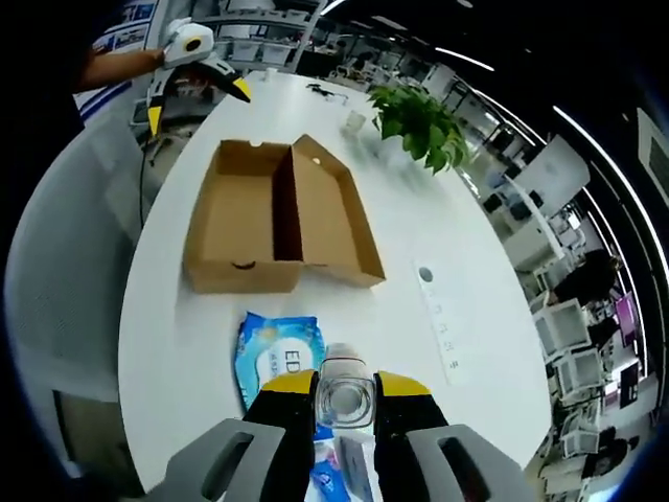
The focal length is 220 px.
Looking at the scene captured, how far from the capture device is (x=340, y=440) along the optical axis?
24.6 centimetres

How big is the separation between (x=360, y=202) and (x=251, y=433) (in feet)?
1.468

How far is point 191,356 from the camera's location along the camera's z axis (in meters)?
0.230

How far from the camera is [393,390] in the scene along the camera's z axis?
0.084 m

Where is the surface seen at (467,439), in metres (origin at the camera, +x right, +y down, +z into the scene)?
(0.038, 0.053, 0.045)

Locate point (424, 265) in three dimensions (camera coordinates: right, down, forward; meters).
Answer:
(0.189, -0.007, 0.501)

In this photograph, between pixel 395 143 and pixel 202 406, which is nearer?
pixel 202 406

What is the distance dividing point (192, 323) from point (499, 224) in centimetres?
433.2

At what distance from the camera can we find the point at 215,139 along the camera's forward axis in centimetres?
45.7

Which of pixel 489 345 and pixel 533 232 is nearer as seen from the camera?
pixel 489 345

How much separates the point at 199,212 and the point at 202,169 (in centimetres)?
22.3

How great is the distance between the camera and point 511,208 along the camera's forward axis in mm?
3340

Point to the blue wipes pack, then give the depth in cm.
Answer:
(274, 357), 24.9 cm

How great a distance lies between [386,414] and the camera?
0.222 feet

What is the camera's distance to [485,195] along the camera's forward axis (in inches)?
138.76

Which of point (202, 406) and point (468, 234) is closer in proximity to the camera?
point (202, 406)

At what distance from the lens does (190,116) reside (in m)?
1.449

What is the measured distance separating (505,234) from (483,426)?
383.9 centimetres
